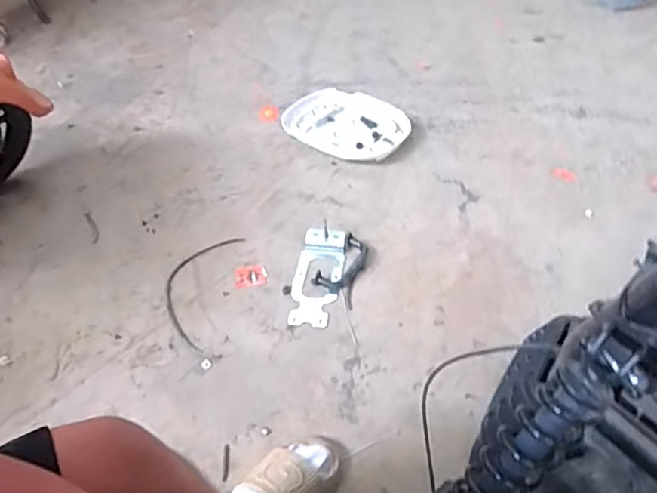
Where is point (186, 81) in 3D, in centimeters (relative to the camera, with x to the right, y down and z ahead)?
(-46.5, -54.2, 182.1)

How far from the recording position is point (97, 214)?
54.71 inches

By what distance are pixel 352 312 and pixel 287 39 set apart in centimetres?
126.5

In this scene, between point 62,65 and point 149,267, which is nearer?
point 149,267

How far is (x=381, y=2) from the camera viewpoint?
2.219 metres

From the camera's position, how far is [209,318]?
1.158m

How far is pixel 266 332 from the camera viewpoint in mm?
1128

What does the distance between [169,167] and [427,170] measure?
70.2 cm

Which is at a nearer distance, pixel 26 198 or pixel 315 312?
pixel 315 312

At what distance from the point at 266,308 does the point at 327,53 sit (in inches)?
43.07

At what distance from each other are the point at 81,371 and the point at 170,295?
0.226m

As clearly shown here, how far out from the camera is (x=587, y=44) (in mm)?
1882

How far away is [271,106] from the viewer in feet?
5.510

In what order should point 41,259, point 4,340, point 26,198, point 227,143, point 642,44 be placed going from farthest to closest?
point 642,44
point 227,143
point 26,198
point 41,259
point 4,340

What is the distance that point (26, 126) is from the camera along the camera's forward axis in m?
1.368

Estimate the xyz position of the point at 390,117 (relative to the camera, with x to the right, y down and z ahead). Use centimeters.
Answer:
(18.0, -37.2, 157.4)

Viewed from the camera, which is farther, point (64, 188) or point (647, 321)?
point (64, 188)

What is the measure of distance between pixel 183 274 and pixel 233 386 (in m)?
0.318

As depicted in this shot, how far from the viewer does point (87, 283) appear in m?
1.234

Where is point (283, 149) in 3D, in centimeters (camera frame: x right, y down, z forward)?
(-12.3, -27.0, 153.5)

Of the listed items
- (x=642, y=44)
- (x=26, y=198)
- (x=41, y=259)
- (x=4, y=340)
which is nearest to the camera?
(x=4, y=340)

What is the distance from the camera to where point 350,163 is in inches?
58.79

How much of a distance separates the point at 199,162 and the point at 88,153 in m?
0.313
